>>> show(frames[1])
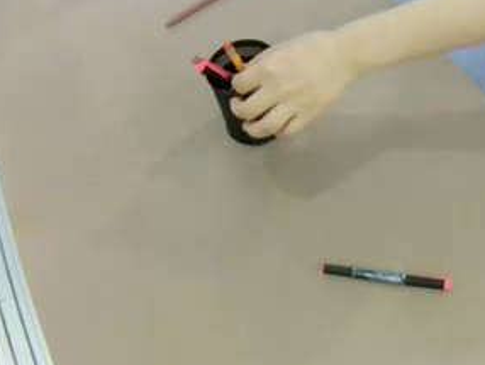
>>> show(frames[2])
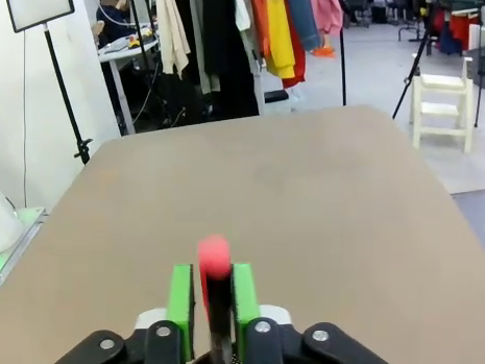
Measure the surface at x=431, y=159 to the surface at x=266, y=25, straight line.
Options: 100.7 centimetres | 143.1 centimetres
143.1 centimetres
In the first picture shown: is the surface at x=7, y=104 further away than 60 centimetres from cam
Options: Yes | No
Yes
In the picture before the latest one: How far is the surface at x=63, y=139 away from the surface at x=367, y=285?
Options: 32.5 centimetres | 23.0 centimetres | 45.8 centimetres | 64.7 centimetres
45.8 centimetres
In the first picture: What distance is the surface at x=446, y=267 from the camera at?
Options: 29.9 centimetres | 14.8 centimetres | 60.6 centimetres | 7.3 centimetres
60.6 centimetres
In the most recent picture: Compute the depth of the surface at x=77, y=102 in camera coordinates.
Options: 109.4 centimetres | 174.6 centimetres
174.6 centimetres
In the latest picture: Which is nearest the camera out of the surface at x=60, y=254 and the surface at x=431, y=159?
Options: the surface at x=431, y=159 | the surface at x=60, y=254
the surface at x=60, y=254
